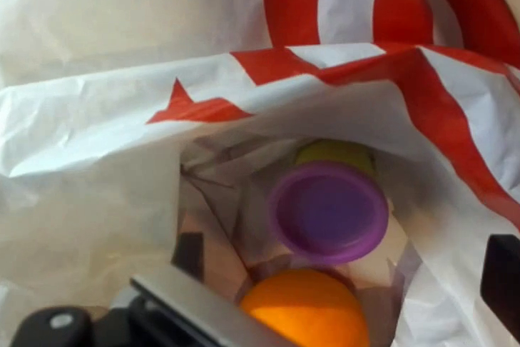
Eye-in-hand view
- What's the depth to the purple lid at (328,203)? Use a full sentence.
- Along the camera's viewing axis, the purple lid at (328,203) is 211 millimeters out.
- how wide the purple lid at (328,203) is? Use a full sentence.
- The purple lid at (328,203) measures 47 millimeters across.
